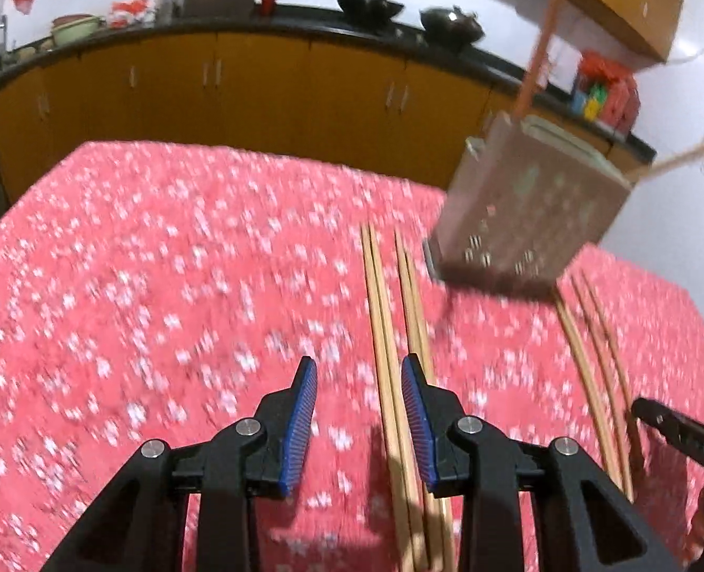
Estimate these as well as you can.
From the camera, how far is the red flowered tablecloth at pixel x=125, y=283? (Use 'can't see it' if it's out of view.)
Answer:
8 inches
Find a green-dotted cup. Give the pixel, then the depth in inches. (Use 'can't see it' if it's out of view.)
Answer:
can't see it
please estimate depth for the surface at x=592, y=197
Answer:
8 inches
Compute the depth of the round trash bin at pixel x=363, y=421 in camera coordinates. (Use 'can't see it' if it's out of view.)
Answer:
can't see it
